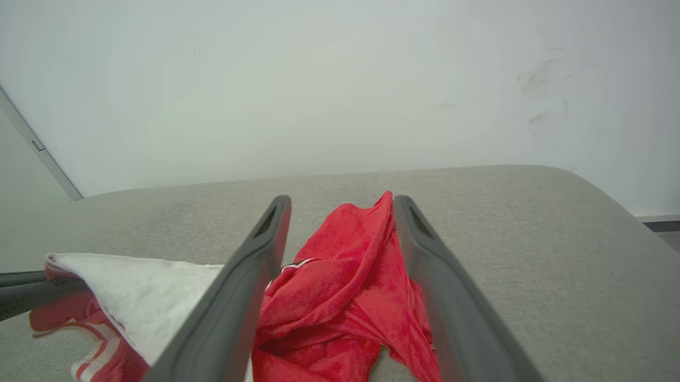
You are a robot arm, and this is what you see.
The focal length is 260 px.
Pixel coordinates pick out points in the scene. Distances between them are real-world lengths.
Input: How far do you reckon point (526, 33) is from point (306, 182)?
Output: 21 inches
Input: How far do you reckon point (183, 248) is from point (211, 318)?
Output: 14 inches
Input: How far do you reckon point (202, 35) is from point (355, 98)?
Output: 15 inches
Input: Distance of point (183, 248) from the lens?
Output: 14 inches
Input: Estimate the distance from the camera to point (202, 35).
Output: 22 inches
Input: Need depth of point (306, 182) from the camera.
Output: 20 inches
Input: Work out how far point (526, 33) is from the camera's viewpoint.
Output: 20 inches
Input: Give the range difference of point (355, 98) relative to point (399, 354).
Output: 15 inches
